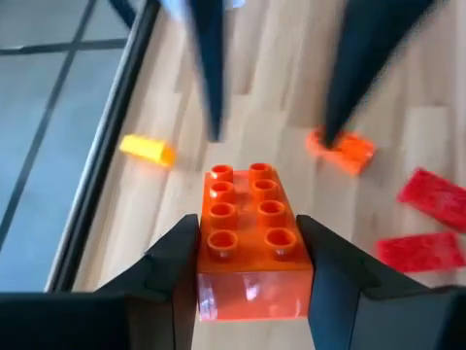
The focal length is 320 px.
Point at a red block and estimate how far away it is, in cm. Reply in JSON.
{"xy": [457, 208], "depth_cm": 27.3}
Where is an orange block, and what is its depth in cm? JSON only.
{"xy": [254, 265], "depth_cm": 8.4}
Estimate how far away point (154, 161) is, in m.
0.406
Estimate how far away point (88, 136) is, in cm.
169.9
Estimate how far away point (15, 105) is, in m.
2.003
